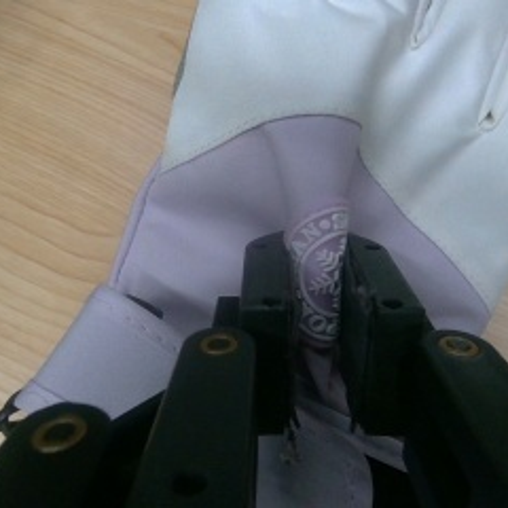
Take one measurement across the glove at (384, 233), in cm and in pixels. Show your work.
Real size ≈ 9.4 cm
Endpoints: (167, 134), (502, 287)
Apparent size = √((502 − 167)² + (287 − 134)²) = 368 px
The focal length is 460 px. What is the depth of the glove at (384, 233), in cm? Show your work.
Distance from the camera = focal length × real size / apparent size = 460 × 9.4 / 368 = 11.8 cm
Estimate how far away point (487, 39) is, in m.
0.113
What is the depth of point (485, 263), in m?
0.118
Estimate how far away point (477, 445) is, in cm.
5.1
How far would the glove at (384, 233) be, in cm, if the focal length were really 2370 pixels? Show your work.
Distance from the camera = focal length × real size / apparent size = 2370 × 9.4 / 368 = 60.5 cm
